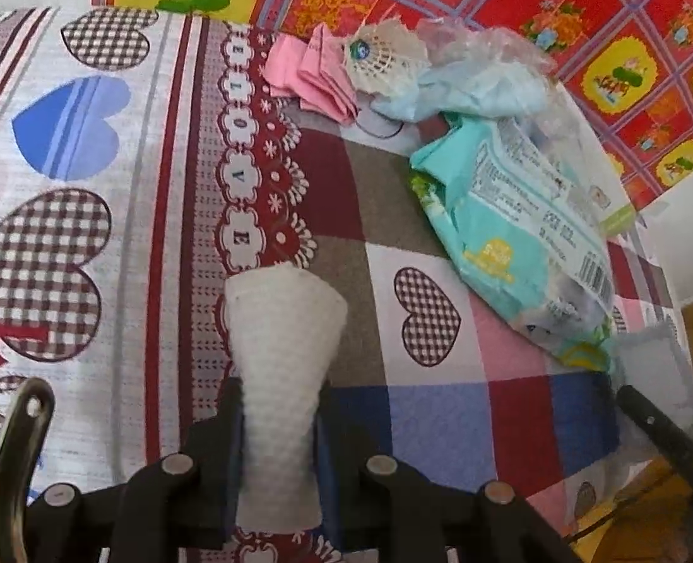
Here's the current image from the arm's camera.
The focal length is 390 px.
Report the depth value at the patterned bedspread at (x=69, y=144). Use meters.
It's about 0.153 meters away.

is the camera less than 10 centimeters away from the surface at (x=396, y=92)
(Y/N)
N.

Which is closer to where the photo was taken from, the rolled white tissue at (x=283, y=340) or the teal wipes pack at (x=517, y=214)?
The rolled white tissue sits closer.

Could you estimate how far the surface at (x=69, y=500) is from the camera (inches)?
The camera is 2.2 inches from the surface at (x=69, y=500).

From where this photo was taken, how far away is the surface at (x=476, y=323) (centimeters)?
23.3 centimeters or so.

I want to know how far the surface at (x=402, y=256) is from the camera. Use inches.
The surface at (x=402, y=256) sits about 8.8 inches away.

